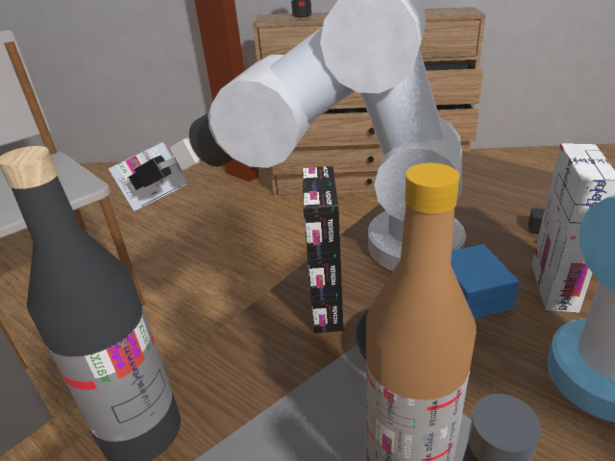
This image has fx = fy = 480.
Estimate how far from the lens the box at pixel (154, 190) is.
Answer: 76.2 centimeters
Guess how far the bottle at pixel (91, 319) is from the lens.
Answer: 36.9 centimeters
For this image, is point (371, 139) less than 400 centimeters away from the camera? (Y/N)
Answer: Y
What's nearer the camera in this picture, point (120, 254) or point (86, 308)?
Answer: Point (86, 308)
Work out how far point (88, 291) is from the camera's viewpoint.
Answer: 36.6 centimeters
Tell me: point (330, 82) or point (30, 349), which is nearer the camera?
Answer: Point (330, 82)
